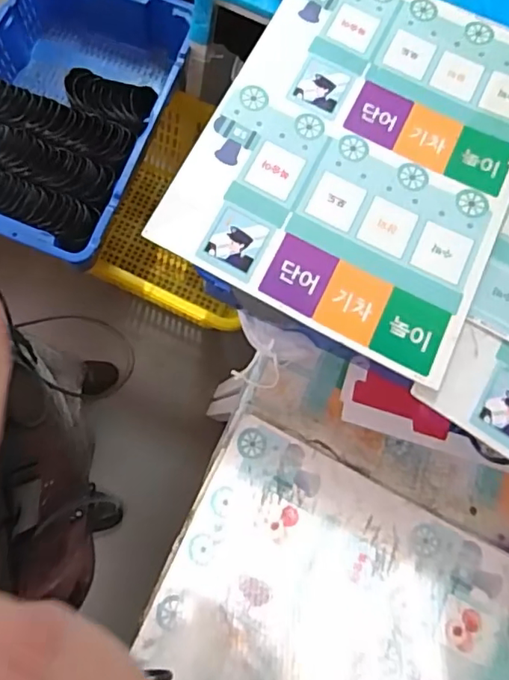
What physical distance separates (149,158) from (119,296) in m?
0.440

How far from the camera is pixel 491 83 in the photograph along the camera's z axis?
761mm

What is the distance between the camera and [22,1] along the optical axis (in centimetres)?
108.0

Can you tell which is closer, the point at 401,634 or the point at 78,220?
the point at 401,634

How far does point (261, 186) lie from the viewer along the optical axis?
678mm

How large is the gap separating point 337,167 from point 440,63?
0.232m

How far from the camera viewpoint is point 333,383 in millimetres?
832

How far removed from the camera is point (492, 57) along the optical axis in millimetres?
766

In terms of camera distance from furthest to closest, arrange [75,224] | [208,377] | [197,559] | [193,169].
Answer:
[208,377] > [75,224] > [197,559] > [193,169]

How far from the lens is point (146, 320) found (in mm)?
1541

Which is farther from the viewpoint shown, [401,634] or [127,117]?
[127,117]

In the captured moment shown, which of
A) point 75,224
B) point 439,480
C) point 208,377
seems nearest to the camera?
point 439,480

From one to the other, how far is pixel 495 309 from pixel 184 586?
527 mm

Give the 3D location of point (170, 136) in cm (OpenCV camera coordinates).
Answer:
(-23.5, -56.7, 138.3)

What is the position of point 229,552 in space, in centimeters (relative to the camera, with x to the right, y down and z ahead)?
(-4.2, 26.9, 75.8)

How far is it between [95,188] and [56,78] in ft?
1.342

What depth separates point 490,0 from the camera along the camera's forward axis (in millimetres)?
1003

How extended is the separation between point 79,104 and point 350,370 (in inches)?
30.92

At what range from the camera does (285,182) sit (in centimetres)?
68.4

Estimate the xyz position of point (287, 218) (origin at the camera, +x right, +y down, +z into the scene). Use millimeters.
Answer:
(37, -159, 676)

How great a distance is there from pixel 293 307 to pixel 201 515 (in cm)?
31.2

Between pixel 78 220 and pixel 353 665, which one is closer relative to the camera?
pixel 353 665

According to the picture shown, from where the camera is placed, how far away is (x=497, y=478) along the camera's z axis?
33.88 inches
